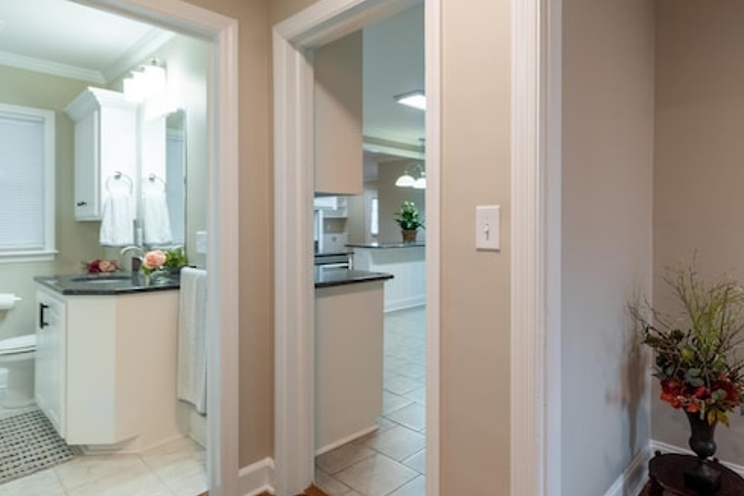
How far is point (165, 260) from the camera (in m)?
2.734
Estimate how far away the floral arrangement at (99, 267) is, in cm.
317.4
